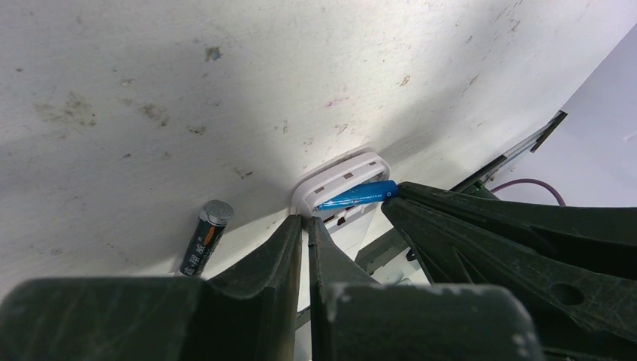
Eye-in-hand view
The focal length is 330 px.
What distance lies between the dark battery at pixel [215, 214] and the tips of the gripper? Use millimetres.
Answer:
Around 48 millimetres, I'd say.
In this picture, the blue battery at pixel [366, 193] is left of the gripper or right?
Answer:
My answer: right.
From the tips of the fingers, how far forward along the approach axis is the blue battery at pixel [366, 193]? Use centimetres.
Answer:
1.7 centimetres along the approach axis.
